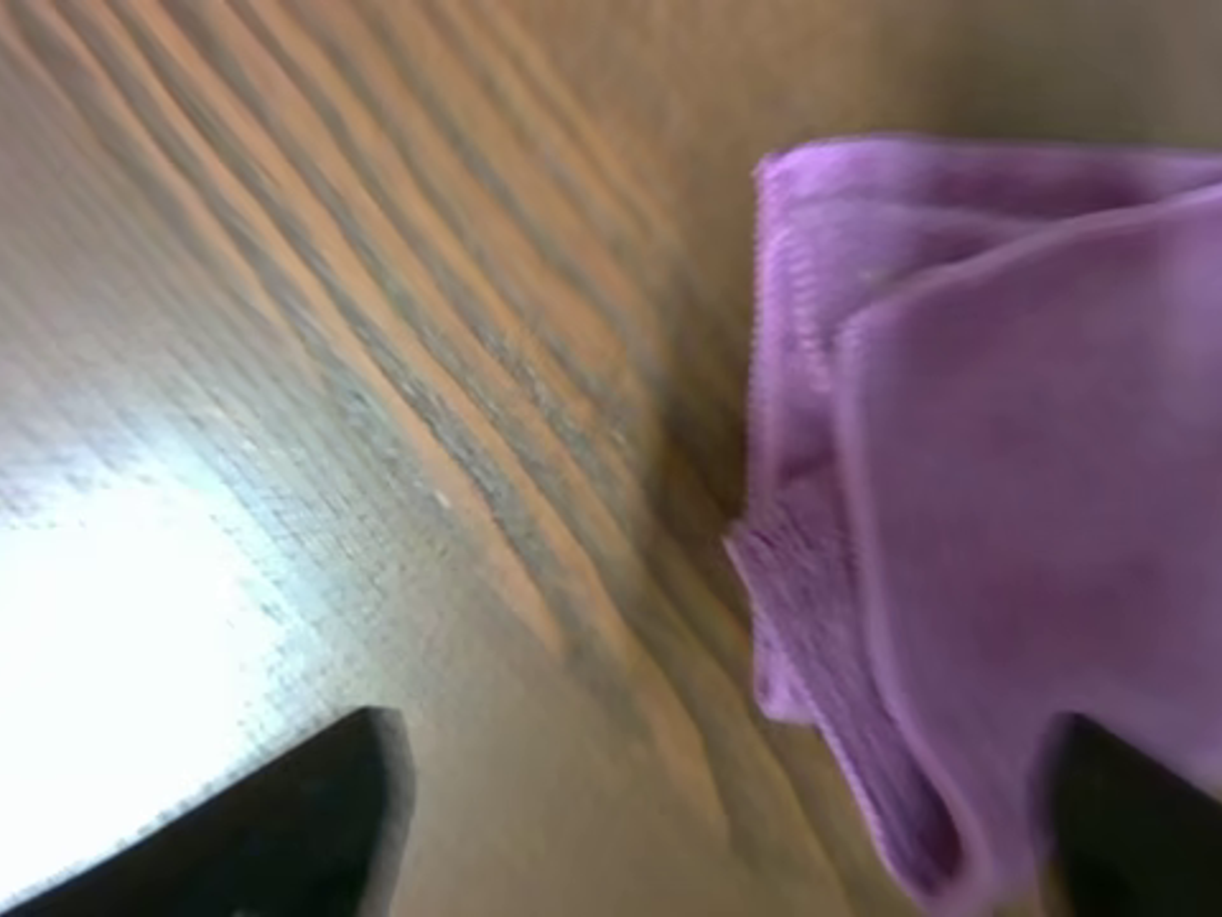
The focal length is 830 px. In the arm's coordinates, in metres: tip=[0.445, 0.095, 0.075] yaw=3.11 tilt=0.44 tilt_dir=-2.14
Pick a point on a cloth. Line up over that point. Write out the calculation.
Cloth: at (1078, 518)
Where the gripper would land: (611, 579)
Error right in the image ≈ 0.095 m
Error up in the image ≈ 0.017 m
Image right, in the arm's axes = (cos(yaw), sin(yaw)) = (cos(3.11), sin(3.11)) = (-1.000, 0.032)
Image up, in the arm's axes = (-sin(yaw), cos(yaw)) = (-0.032, -1.000)
Move = error right × image right + error up × image up = 0.095 × (-1.000, 0.032) + 0.017 × (-0.032, -1.000) = (-0.096, -0.014) m
New position = tip + move = (0.445, 0.095) + (-0.096, -0.014) = (0.349, 0.081) m
Length of the move = √((-0.096)² + (-0.014)²) = 0.097 m
Lined up before moving (within 0.02 m)? 0.097 ≥ 0.02, so no
